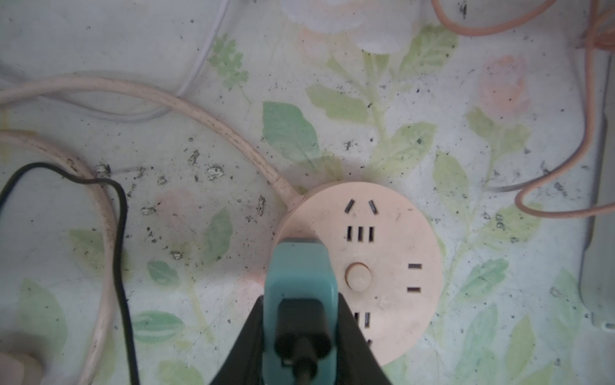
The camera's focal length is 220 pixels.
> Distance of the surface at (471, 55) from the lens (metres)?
Around 0.157 metres.
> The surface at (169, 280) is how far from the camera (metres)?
Around 0.140 metres.
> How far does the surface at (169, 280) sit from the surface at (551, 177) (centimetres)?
Around 28.1 centimetres.
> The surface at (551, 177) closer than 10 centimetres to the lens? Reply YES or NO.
NO.
